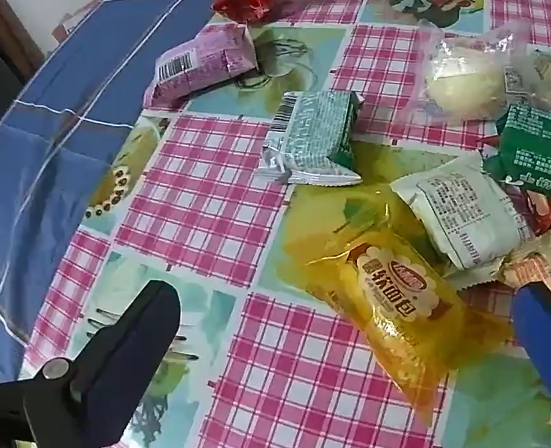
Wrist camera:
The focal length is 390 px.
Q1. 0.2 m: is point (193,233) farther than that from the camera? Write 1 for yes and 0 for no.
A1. 1

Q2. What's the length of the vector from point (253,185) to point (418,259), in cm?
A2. roughly 13.1 cm

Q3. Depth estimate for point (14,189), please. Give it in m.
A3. roughly 0.358 m

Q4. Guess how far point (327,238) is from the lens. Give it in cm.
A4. roughly 23.9 cm

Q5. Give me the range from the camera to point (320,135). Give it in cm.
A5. roughly 24.1 cm

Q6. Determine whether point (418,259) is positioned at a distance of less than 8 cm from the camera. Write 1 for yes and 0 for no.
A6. 0

